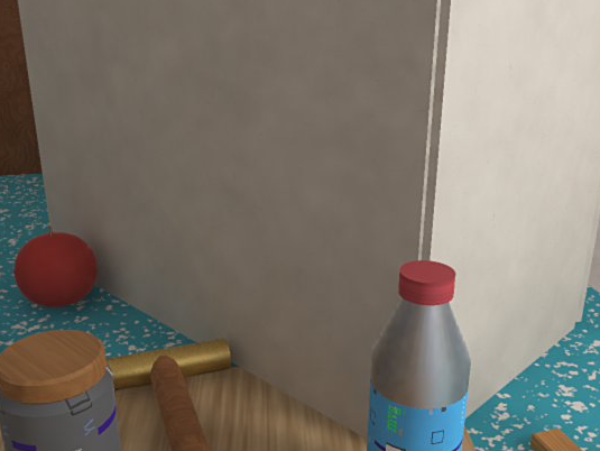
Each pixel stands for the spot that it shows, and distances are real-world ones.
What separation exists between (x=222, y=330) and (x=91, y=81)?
26.3 cm

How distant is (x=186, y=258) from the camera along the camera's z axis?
0.609 m

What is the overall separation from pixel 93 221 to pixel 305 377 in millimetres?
307

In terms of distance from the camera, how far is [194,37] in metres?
0.524

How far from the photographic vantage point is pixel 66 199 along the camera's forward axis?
0.742m

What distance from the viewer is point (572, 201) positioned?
573mm

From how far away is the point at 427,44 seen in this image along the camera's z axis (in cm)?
38.4

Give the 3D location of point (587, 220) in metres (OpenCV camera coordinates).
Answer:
(0.256, -0.004, 0.610)

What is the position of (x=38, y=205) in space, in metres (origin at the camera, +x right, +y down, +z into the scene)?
(-0.377, -0.028, 0.995)

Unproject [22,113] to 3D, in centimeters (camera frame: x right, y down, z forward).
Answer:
(-44.5, -17.9, 111.2)

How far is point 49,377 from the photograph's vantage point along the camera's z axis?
14.64 inches

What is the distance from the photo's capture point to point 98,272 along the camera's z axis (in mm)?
735

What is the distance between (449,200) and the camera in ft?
1.390

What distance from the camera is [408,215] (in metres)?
0.423

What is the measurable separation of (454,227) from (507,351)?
169 mm
